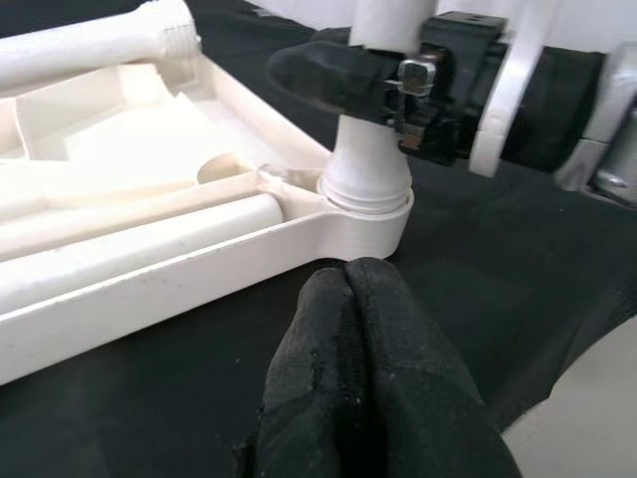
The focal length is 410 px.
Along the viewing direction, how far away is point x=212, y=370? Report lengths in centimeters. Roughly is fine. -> 19 cm
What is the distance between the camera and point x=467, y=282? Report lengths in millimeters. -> 247 mm
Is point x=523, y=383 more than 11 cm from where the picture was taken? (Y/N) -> Y
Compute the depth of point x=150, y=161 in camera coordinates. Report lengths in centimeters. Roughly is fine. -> 24 cm
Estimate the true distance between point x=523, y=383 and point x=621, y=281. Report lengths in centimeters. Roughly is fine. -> 12 cm
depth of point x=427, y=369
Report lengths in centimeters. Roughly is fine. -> 6 cm
